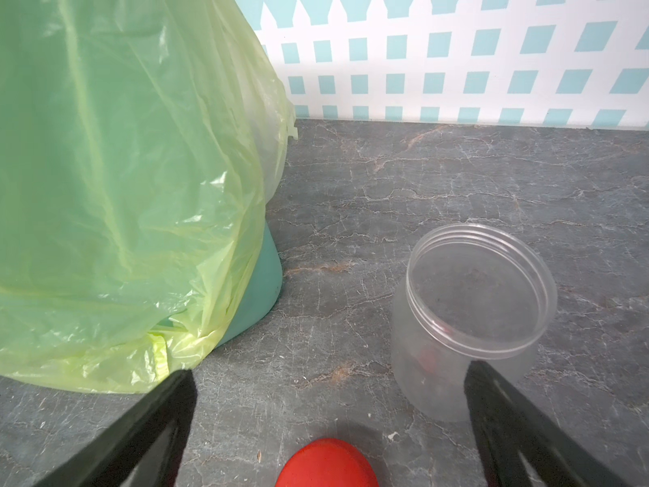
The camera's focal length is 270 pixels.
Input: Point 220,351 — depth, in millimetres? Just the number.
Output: 263
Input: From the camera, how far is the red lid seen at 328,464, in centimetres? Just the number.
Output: 17.5
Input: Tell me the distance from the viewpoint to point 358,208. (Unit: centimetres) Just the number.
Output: 34.6
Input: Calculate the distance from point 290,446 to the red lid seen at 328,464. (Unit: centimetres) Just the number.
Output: 4.7
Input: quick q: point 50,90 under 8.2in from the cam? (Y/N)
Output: Y
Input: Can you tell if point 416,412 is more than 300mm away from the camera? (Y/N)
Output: N
